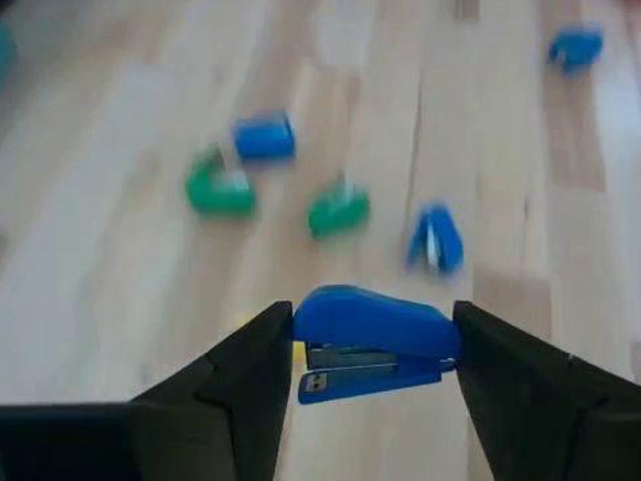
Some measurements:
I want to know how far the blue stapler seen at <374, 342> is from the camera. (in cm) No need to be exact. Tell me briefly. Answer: The blue stapler seen at <374, 342> has a depth from the camera of 10 cm.
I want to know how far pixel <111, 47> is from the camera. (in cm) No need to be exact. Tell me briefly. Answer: Pixel <111, 47> has a depth from the camera of 33 cm.
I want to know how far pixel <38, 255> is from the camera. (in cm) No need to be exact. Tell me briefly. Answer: Pixel <38, 255> has a depth from the camera of 25 cm.
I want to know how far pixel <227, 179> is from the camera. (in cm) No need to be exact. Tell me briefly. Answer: Pixel <227, 179> has a depth from the camera of 26 cm.
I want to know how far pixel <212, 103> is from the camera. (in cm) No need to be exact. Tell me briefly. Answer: Pixel <212, 103> has a depth from the camera of 31 cm.
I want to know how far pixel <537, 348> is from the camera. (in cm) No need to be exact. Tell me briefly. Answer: Pixel <537, 348> has a depth from the camera of 8 cm.
